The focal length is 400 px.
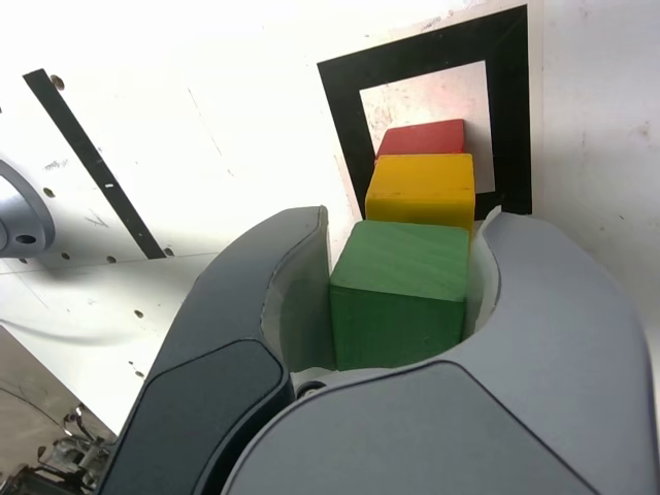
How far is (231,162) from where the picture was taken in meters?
0.255

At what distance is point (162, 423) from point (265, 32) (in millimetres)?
195

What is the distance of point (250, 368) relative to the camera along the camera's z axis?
7.0 cm

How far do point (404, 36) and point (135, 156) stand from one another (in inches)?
7.44

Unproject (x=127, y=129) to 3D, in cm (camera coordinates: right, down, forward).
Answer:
(-12.9, -7.7, 25.9)

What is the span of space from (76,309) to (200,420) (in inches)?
16.58

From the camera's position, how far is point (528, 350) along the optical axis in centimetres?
6.3

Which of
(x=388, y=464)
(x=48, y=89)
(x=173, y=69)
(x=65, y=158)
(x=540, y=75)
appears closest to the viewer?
(x=388, y=464)

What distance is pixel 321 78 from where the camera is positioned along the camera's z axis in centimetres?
21.0

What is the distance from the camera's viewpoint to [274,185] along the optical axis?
0.258 metres

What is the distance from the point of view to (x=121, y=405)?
0.530 meters

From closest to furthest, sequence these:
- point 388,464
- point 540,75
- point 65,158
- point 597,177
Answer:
point 388,464 < point 540,75 < point 597,177 < point 65,158

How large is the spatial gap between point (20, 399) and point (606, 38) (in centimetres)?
351.0

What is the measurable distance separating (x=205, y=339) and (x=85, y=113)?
25.1 centimetres

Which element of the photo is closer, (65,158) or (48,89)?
(48,89)

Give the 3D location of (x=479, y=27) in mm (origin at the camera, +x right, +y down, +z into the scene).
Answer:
(68, -99, 179)

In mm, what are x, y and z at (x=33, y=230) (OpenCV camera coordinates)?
(-239, -14, 325)

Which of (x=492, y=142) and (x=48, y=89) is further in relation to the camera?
(x=48, y=89)

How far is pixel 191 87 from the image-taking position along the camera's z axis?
231 mm

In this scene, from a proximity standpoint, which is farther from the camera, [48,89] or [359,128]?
[48,89]

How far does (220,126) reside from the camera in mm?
242

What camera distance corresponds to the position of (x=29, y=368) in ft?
7.771

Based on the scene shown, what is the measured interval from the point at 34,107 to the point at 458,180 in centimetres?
28.0
